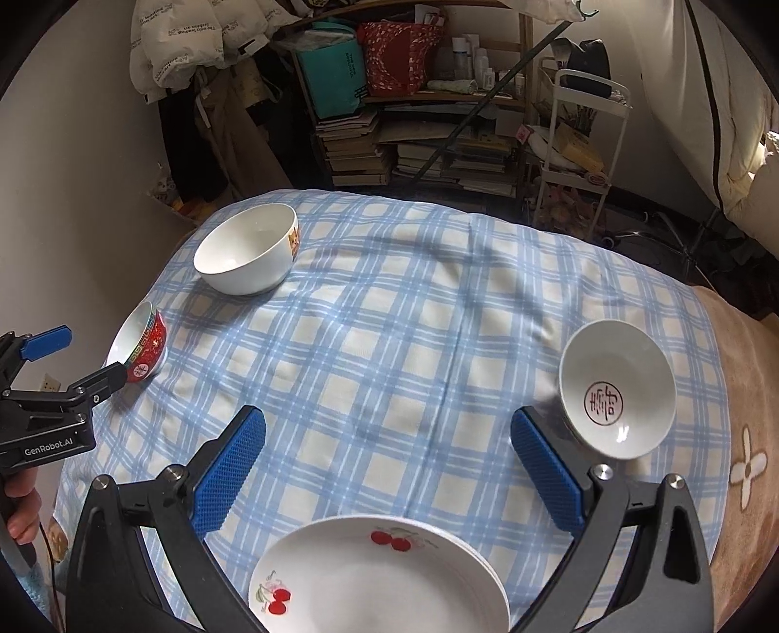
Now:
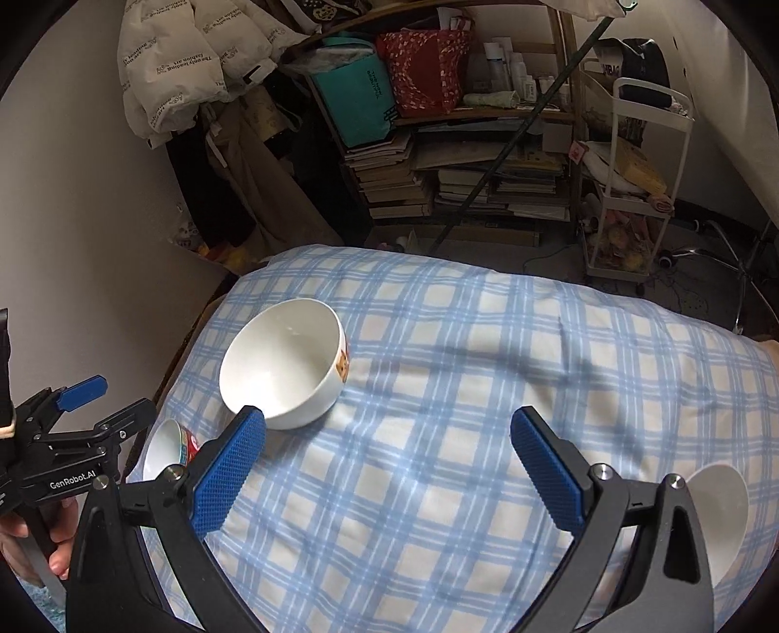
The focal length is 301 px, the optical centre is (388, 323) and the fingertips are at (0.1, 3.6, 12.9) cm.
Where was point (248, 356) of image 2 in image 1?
[218, 249]
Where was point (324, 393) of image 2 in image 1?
[275, 256]
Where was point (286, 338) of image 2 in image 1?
[250, 235]
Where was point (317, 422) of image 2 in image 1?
[268, 293]
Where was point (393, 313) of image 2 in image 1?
[338, 220]
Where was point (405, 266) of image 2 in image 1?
[353, 195]
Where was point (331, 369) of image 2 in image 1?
[283, 238]
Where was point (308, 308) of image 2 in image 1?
[272, 210]
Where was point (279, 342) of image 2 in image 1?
[243, 239]
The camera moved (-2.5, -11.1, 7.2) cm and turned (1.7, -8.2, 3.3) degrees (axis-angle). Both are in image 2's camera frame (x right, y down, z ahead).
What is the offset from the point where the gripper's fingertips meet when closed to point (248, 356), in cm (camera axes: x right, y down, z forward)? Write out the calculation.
Match in image 1: (218, 249)
Lens distortion: too large to triangulate
Estimated depth ≈ 29.6 cm
Right of the camera ≈ -15.0 cm
Down from the camera ≈ 3.6 cm
From the fingertips = (right, down, depth) − fingertips = (-15.0, 3.6, 29.6) − (0.1, 3.6, 12.9) = (-15.1, 0.0, 16.7) cm
Between the fingers? no
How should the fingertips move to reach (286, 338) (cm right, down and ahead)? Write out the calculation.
Match in image 1: (250, 235)
Lens distortion: too large to triangulate
Estimated depth ≈ 31.1 cm
Right of the camera ≈ -11.0 cm
Down from the camera ≈ 1.6 cm
From the fingertips = (right, down, depth) − fingertips = (-11.0, 1.6, 31.1) − (0.1, 3.6, 12.9) = (-11.1, -2.0, 18.2) cm
Between the fingers? no
